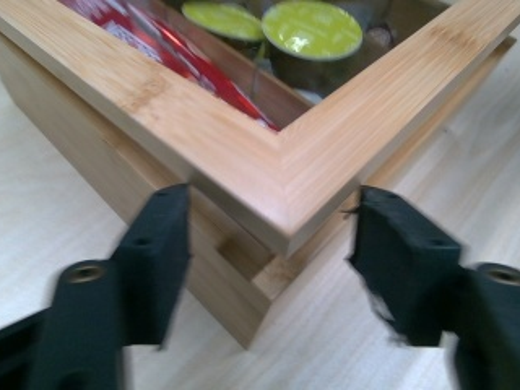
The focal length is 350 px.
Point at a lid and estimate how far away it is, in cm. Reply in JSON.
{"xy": [311, 28], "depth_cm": 18.4}
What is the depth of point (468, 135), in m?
0.270
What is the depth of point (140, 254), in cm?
6.9
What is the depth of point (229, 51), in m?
0.176
